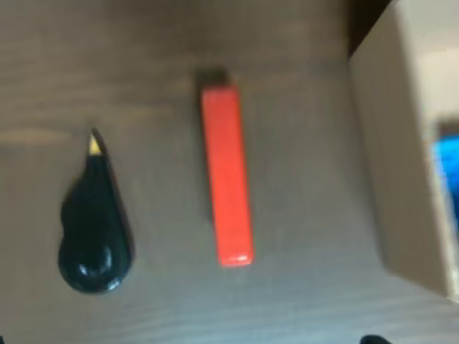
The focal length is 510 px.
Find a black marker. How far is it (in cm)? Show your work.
Location: (97, 252)
Edges: (95, 130), (95, 293)
Span in the image = 293 - 130 = 163 px
Physical span ≈ 10.4 cm
Depth = focal length × physical span / span in the image = 510 × 10.4 / 163 = 32.5 cm
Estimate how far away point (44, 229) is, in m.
0.335
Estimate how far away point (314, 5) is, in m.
0.322
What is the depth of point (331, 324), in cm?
31.1
